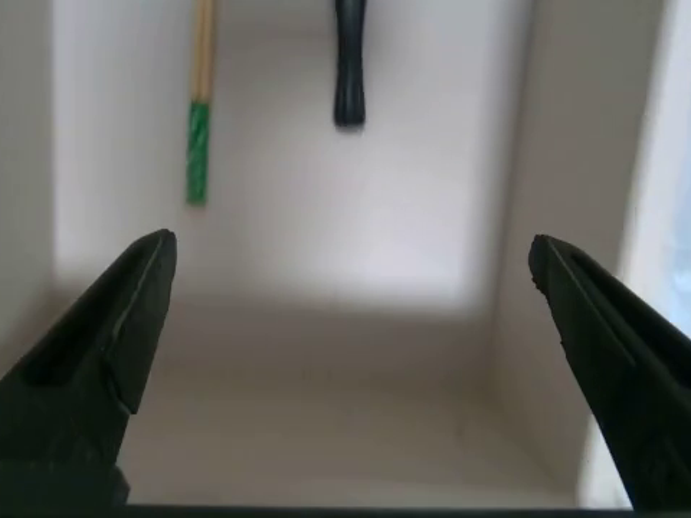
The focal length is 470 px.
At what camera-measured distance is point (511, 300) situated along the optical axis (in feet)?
1.124

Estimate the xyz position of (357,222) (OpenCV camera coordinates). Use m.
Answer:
(0.009, -0.028, 0.356)

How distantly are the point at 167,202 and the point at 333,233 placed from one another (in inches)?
4.87

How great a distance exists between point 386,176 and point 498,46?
0.119 m

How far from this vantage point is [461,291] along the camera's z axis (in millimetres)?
367

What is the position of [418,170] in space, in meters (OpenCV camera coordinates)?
(0.054, -0.066, 0.354)

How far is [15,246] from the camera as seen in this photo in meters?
0.286

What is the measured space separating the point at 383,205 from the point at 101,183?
8.13 inches

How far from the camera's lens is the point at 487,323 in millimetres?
369

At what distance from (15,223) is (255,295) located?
16.4 cm

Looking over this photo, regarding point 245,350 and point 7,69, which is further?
point 245,350

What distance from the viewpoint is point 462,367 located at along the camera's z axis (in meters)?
0.376

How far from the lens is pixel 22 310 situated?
30.1 centimetres

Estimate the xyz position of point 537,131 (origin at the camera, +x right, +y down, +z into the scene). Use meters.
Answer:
(0.129, -0.086, 0.321)

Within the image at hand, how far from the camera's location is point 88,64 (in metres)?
0.308

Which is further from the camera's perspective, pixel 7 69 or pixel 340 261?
pixel 340 261

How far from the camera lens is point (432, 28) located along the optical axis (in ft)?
1.083

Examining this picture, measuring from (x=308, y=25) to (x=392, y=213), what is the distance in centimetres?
14.6

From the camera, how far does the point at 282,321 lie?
359 millimetres

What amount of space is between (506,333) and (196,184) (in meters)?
0.249
